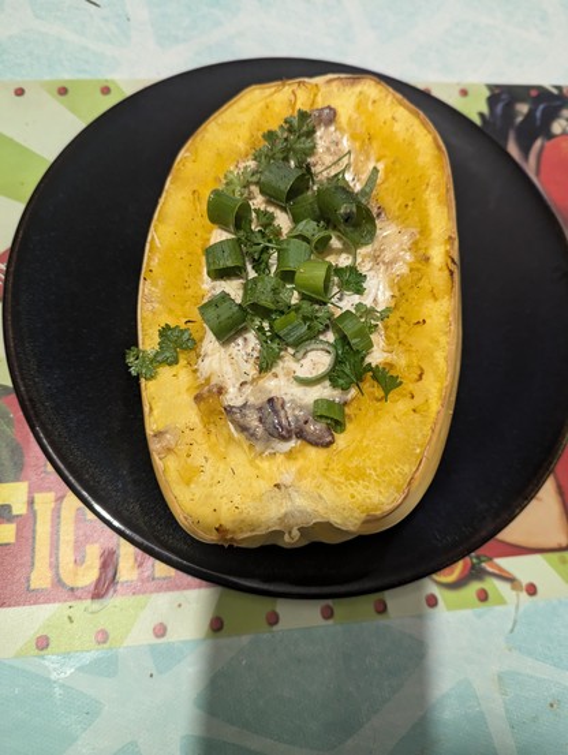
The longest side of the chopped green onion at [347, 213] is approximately four centimetres.
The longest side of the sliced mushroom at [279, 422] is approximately five centimetres.
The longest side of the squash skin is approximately twenty-one centimetres.
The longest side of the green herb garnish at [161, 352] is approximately three centimetres.
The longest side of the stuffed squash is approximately twenty-two centimetres.
